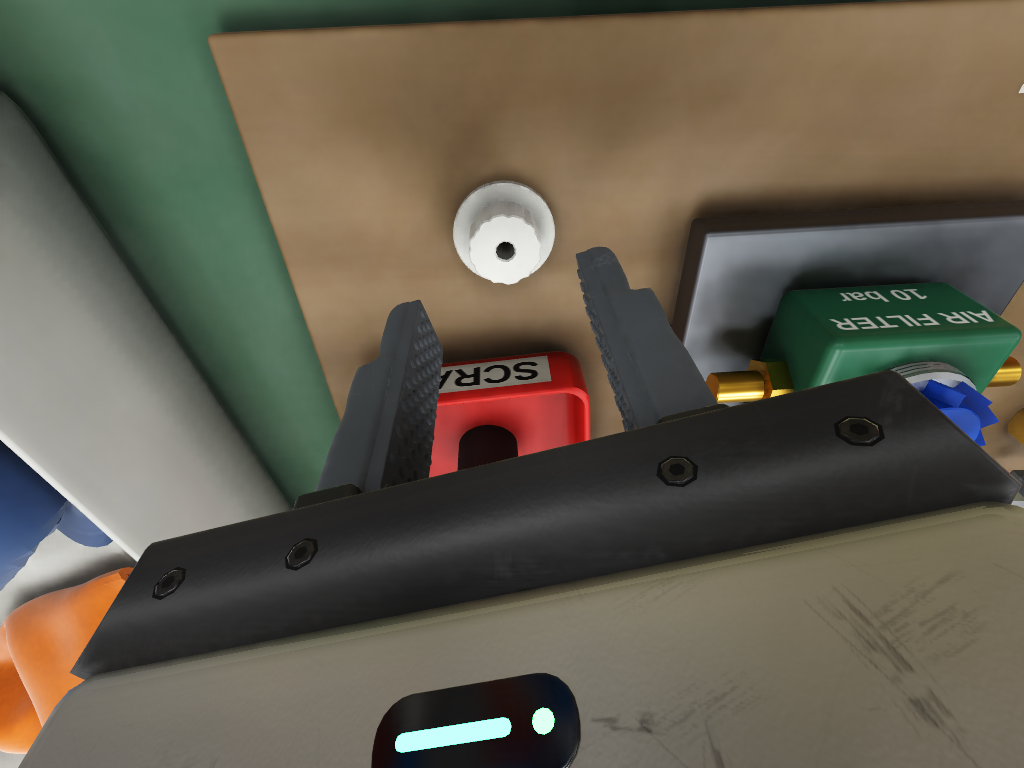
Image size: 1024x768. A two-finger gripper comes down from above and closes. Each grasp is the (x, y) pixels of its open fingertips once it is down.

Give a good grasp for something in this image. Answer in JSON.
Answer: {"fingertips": [[438, 225], [567, 232]]}

